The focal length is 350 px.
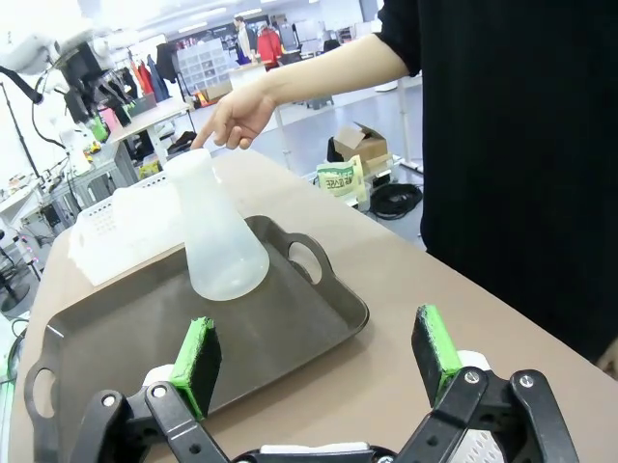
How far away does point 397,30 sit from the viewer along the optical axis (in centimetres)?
41.5

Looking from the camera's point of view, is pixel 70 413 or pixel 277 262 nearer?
pixel 70 413

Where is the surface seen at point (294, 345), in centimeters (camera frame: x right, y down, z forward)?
(-1.5, 10.5, 33.1)

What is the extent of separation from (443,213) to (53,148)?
2677 millimetres

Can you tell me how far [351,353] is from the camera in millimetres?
313

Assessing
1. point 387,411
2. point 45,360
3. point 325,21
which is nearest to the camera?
point 387,411

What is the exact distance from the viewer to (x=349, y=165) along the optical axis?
6.629 ft

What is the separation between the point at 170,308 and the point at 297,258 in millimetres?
178

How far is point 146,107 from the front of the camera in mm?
2546

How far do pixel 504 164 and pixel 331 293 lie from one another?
0.227 metres

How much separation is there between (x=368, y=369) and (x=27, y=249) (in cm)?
276.1

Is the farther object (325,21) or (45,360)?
(325,21)

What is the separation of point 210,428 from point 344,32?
699.1 centimetres

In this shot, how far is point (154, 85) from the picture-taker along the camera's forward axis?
315.6cm

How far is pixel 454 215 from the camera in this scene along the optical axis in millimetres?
411

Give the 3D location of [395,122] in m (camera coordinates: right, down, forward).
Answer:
(0.950, -1.284, 3.662)

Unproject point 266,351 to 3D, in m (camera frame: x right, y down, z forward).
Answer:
(-0.042, 0.112, 0.332)

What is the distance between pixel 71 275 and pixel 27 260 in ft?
6.735

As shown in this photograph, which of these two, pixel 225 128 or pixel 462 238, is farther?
pixel 225 128

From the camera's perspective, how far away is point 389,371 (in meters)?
0.286

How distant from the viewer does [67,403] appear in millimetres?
310

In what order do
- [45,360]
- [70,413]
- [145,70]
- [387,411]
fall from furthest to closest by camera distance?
[145,70]
[45,360]
[70,413]
[387,411]

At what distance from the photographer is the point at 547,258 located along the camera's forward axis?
313 mm
